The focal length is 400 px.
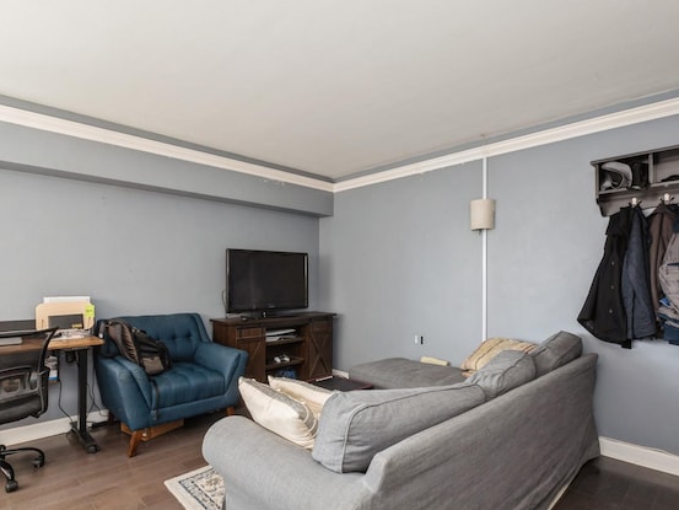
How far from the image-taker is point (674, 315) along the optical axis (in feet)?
8.31

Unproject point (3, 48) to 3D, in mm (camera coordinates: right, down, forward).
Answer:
(-1896, -1162, 2211)

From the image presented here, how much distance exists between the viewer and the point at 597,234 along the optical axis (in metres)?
3.02

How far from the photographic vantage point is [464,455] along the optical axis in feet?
4.81

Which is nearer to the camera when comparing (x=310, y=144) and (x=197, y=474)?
(x=197, y=474)

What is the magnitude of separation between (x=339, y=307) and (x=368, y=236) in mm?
997

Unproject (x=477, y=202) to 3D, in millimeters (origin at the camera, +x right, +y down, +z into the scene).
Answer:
(1217, -468, 3549)

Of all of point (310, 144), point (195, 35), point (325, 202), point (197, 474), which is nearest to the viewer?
point (195, 35)

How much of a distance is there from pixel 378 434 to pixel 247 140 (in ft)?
10.2

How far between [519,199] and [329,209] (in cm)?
232

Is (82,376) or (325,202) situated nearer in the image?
(82,376)

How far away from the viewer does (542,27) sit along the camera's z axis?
2071 millimetres

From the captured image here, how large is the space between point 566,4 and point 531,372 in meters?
1.80

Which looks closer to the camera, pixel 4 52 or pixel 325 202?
pixel 4 52

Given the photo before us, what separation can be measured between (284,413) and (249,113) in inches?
94.7

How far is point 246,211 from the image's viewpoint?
453cm

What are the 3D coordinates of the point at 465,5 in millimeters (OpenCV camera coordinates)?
(598, -1181, 1899)

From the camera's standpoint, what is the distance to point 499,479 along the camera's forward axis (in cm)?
171

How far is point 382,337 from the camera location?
14.6 feet

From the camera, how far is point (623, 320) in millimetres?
2744

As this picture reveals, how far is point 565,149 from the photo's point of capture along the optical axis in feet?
10.6

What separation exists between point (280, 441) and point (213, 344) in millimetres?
2391

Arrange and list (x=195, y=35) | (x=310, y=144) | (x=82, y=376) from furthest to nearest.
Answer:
1. (x=310, y=144)
2. (x=82, y=376)
3. (x=195, y=35)
